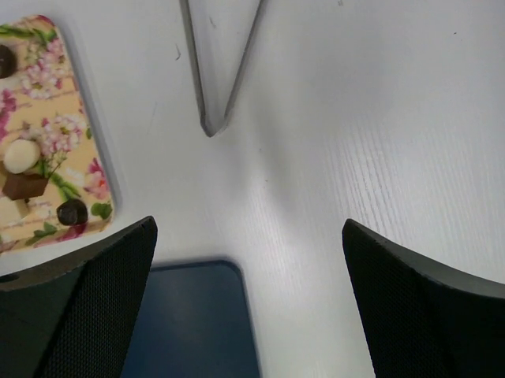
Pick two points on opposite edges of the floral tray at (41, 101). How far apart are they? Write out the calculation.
Real size ≈ 21.3 cm
Edges: (56, 27), (56, 242)
Apparent size = 242 - 27 = 215 px
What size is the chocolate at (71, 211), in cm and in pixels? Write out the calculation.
Real size ≈ 2.6 cm
Edges: (70, 199), (73, 224)
Apparent size = sqrt((73 - 70)^2 + (224 - 199)^2) = 25 px
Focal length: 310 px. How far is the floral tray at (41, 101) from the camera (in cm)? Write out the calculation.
Distance = focal length * real size / apparent size = 310 * 21.3 / 215 = 30.7 cm
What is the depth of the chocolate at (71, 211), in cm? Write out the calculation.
Distance = focal length * real size / apparent size = 310 * 2.6 / 25 = 32.2 cm
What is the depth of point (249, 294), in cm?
31.6
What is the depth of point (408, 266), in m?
0.09
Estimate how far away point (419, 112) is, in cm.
27.2
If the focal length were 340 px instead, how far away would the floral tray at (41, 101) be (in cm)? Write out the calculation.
Distance = focal length * real size / apparent size = 340 * 21.3 / 215 = 33.7 cm
